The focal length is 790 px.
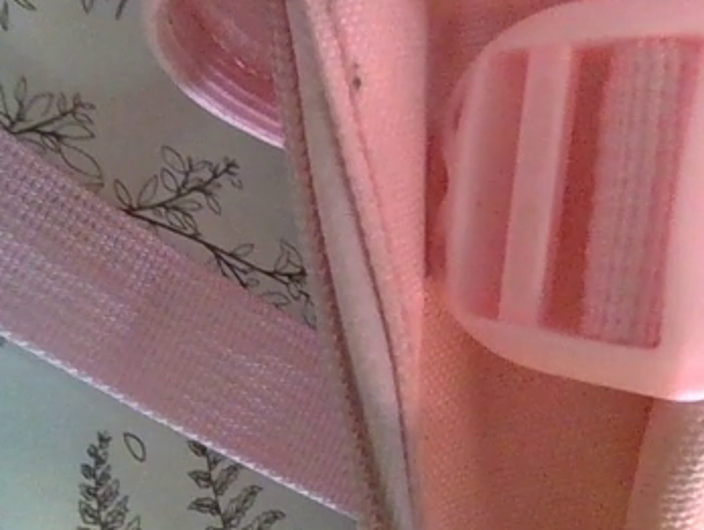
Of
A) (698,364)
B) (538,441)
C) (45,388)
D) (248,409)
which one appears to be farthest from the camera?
(248,409)

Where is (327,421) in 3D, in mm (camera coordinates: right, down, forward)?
(-5, 29, 147)

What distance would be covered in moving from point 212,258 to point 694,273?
87 millimetres

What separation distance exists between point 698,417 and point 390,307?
1.24 inches

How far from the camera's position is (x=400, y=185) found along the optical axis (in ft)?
0.25

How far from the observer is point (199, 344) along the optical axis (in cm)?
13.2

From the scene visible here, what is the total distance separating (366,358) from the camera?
7.3 centimetres

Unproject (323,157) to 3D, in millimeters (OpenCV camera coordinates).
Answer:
(-2, -10, 73)

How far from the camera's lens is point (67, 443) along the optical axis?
11.7 cm

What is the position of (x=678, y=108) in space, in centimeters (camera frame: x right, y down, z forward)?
(2.8, -1.3, 6.7)

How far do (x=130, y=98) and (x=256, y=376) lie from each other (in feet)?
0.16

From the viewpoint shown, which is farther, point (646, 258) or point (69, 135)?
point (69, 135)

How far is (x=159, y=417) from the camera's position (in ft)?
0.41

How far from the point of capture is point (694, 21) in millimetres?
67

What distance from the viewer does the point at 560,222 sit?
74 millimetres

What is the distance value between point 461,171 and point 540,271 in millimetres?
14

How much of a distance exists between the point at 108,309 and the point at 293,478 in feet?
0.15

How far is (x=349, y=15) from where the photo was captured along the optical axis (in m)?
0.07

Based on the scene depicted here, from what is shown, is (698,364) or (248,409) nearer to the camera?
(698,364)

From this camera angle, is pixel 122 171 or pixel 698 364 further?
pixel 122 171

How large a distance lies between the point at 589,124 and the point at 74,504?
0.297 ft

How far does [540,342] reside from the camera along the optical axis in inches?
2.97

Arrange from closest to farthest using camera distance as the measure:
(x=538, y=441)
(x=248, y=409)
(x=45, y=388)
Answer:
(x=538, y=441) < (x=45, y=388) < (x=248, y=409)
